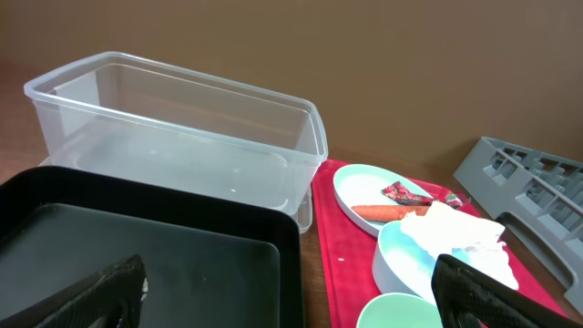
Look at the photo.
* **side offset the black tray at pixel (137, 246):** left: 5.8 inches
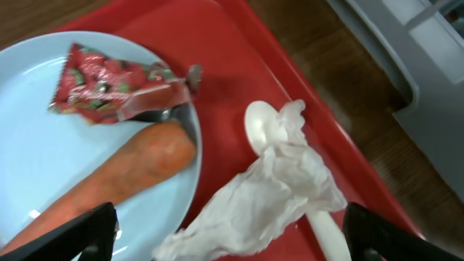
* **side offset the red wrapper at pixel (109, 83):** left: 3.6 inches
